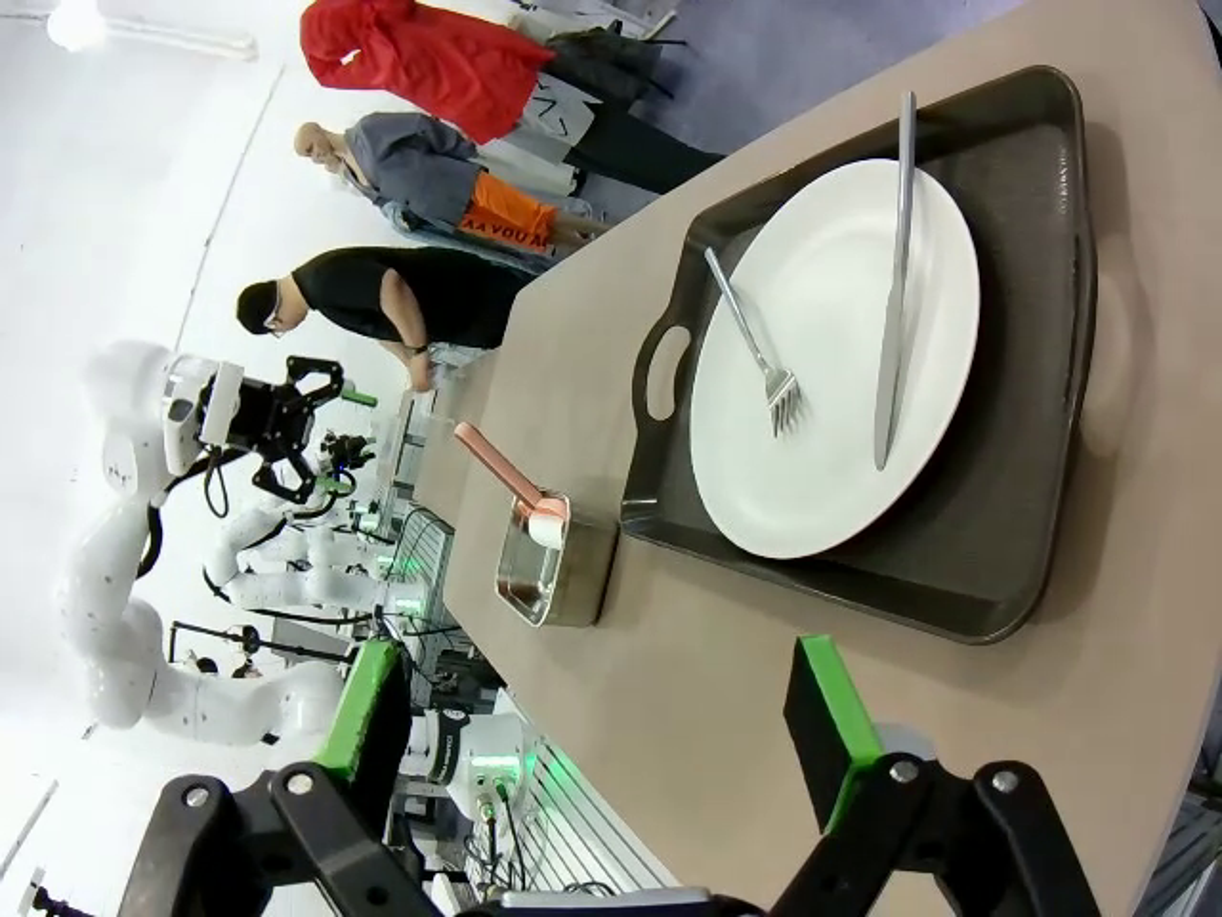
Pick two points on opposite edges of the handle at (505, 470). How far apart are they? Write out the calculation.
True size ~ 11.0 cm
Opposite edges: (457, 424), (538, 503)
Size in pixels = sqrt((538 - 457)**2 + (503 - 424)**2) = 113 px
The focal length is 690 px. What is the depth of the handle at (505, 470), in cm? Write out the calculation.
Distance from the camera = focal length * true size / size in pixels = 690 * 11.0 / 113 = 67.2 cm
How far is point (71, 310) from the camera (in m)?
3.55
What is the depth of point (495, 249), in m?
3.37
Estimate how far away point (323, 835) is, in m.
0.08
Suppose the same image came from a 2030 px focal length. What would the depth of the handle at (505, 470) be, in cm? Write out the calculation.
Distance from the camera = focal length * true size / size in pixels = 2030 * 11.0 / 113 = 197.6 cm
